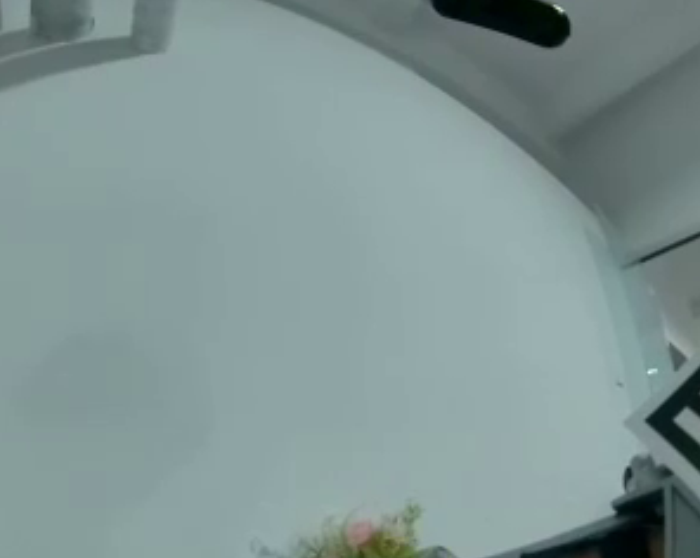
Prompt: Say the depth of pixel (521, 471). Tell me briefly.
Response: Looks like 73 centimetres.

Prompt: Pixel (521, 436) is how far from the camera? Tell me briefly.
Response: Maybe 78 centimetres.

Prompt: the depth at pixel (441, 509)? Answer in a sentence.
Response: The camera is 55 centimetres from pixel (441, 509).

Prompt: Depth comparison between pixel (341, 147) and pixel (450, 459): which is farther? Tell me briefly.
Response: Farther: pixel (341, 147)

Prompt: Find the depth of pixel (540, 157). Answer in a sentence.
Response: It's 274 centimetres away.

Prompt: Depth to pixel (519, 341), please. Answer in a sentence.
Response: I'd estimate 96 centimetres.

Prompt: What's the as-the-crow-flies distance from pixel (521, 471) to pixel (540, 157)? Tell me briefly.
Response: Looks like 270 centimetres.

